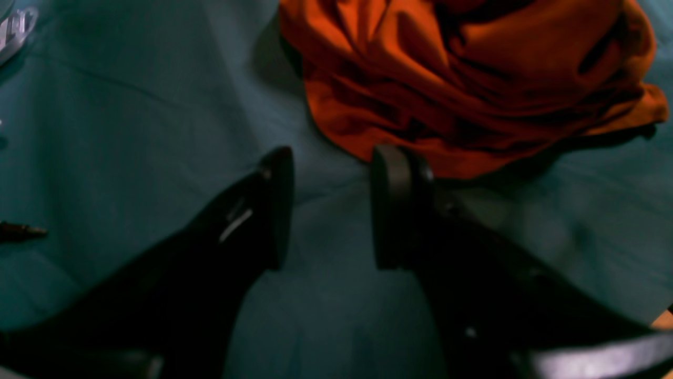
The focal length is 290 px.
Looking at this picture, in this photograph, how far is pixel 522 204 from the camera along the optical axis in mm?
195

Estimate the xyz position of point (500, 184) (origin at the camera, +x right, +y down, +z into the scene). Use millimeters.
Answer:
(110, -6, 199)

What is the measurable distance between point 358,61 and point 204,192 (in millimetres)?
138

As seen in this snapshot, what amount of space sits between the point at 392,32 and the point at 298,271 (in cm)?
15.5

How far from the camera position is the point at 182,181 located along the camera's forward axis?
0.676 feet

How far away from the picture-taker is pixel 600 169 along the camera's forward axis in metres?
0.199

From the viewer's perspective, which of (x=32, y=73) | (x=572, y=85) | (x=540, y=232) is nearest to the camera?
(x=572, y=85)

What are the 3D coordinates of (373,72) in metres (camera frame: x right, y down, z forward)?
(0.020, -0.078, 0.187)

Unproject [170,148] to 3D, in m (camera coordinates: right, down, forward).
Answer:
(-0.128, -0.033, 0.213)

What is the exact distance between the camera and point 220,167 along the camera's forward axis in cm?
20.8

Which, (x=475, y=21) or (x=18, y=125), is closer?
(x=475, y=21)

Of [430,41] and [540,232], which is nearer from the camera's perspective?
[430,41]

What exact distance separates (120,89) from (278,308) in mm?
213

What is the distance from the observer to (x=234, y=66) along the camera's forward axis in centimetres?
22.8

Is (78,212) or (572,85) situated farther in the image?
(78,212)

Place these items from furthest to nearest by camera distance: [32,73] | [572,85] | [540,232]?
1. [32,73]
2. [540,232]
3. [572,85]

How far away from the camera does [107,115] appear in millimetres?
221

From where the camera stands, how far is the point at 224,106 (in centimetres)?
22.0

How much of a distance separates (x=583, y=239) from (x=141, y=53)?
1.185 ft

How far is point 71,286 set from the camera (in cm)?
18.8

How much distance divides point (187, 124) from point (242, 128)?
0.142 feet

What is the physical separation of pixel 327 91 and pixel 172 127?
0.398 ft

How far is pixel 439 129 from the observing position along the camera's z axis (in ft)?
0.641
